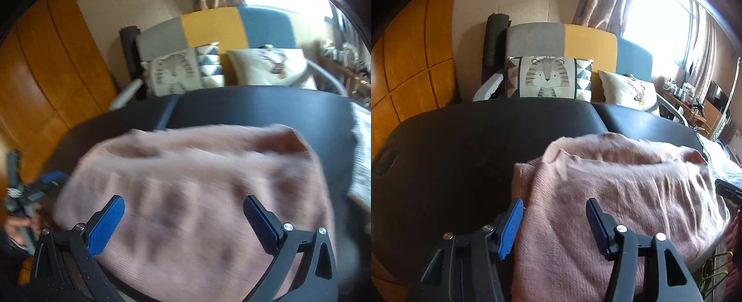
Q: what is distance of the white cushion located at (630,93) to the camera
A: about 74.1 centimeters
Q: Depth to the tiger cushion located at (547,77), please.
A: about 69.8 centimeters
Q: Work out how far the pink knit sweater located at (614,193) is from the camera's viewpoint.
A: about 16.7 centimeters
